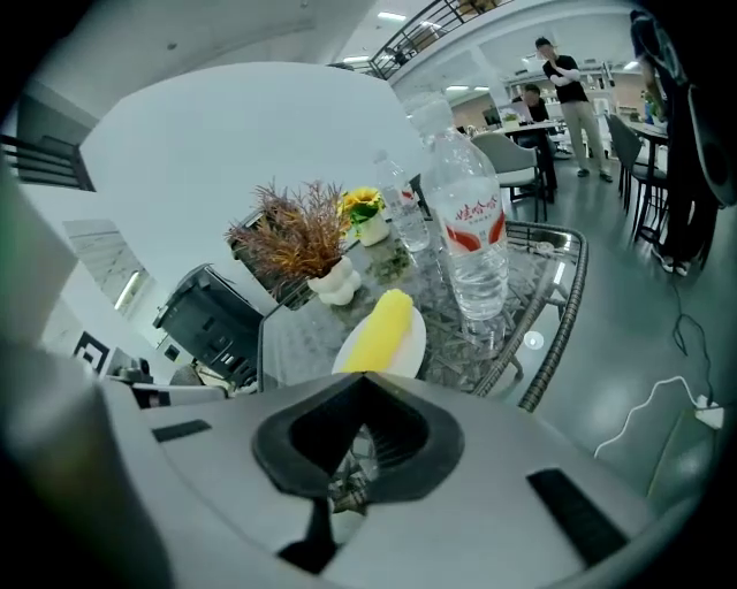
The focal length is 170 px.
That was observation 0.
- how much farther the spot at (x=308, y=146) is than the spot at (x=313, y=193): 1131 millimetres
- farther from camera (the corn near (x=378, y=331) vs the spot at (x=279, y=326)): the spot at (x=279, y=326)
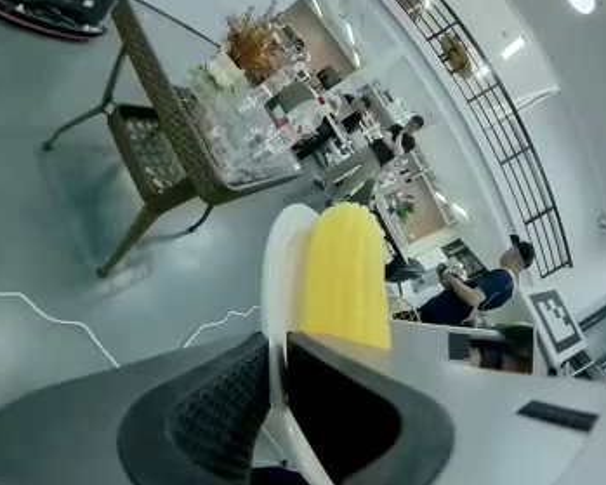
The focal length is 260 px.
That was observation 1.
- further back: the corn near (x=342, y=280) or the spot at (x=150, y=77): the spot at (x=150, y=77)
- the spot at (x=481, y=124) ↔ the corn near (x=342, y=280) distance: 5660 millimetres
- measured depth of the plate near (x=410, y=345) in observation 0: 220 millimetres
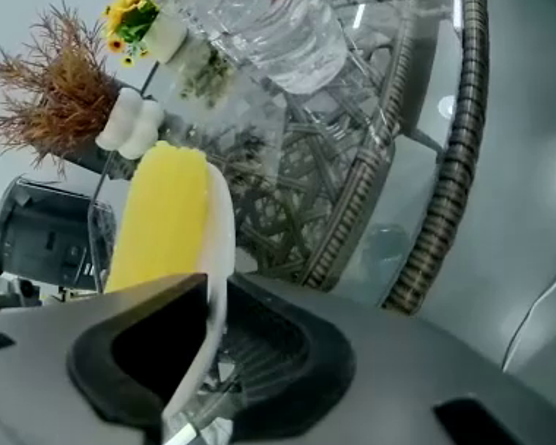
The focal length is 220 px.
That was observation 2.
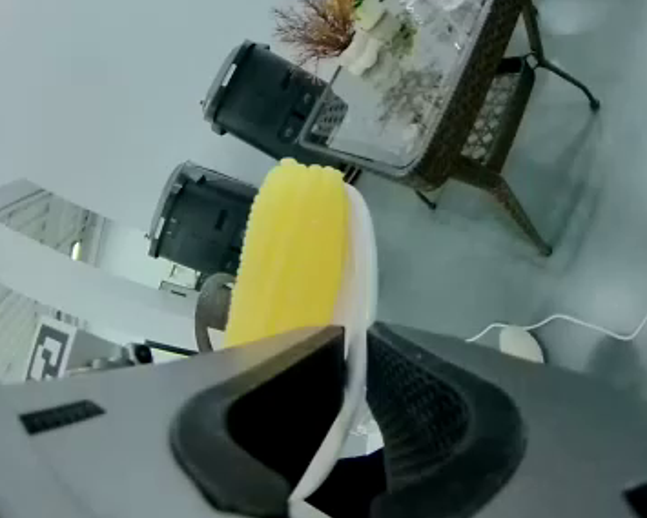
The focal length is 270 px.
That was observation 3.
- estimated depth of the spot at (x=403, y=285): 1201 millimetres
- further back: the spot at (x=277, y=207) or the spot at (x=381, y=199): the spot at (x=381, y=199)
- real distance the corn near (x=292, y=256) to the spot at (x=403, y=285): 1137 millimetres
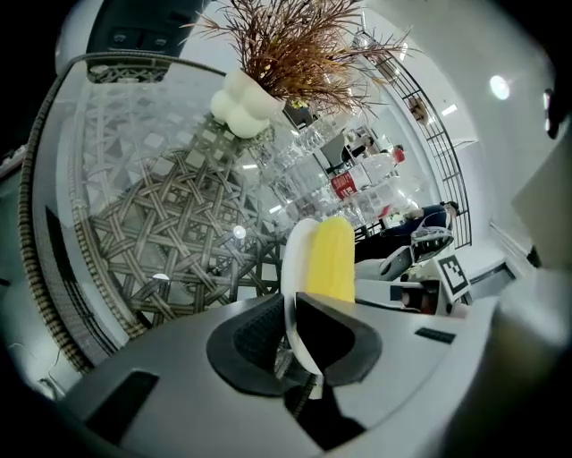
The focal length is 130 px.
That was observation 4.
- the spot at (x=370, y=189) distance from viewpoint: 233 millimetres
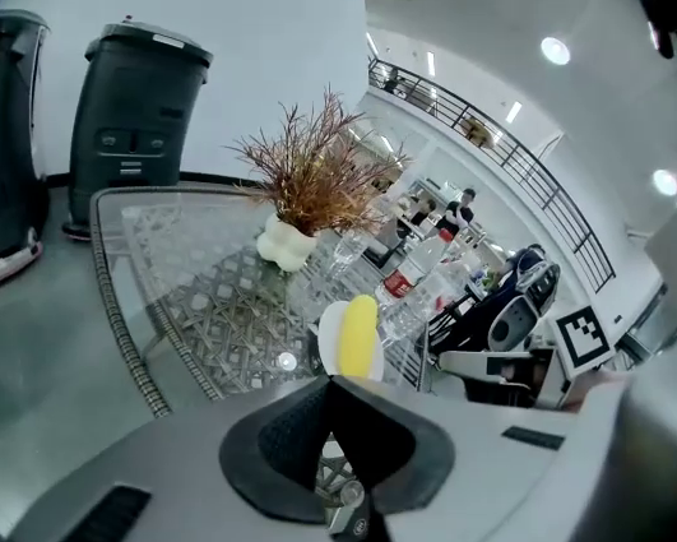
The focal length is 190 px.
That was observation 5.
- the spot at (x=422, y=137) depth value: 3761 millimetres
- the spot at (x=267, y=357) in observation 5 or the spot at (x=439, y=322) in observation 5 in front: the spot at (x=267, y=357) in observation 5
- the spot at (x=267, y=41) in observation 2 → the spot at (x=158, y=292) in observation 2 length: 139 millimetres
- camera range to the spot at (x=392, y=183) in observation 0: 303 millimetres
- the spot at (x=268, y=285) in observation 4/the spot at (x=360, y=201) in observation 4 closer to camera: the spot at (x=268, y=285) in observation 4
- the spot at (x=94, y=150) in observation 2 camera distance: 899 millimetres
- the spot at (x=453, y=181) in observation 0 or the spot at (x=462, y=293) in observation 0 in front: the spot at (x=453, y=181) in observation 0
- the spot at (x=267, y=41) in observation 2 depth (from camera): 99 millimetres
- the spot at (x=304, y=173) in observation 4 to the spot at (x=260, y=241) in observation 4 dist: 257 millimetres
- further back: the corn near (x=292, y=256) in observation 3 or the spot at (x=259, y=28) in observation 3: the spot at (x=259, y=28) in observation 3
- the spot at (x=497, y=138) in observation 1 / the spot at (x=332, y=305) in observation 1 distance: 5794 millimetres
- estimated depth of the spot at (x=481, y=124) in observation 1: 4157 millimetres
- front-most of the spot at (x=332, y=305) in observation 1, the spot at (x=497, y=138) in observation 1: the spot at (x=332, y=305) in observation 1
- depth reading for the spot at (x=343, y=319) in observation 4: 62 millimetres
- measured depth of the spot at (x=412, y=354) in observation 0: 208 millimetres
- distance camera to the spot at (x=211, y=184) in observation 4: 140 millimetres
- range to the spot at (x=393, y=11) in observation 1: 3715 millimetres
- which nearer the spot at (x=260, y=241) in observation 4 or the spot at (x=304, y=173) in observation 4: the spot at (x=260, y=241) in observation 4
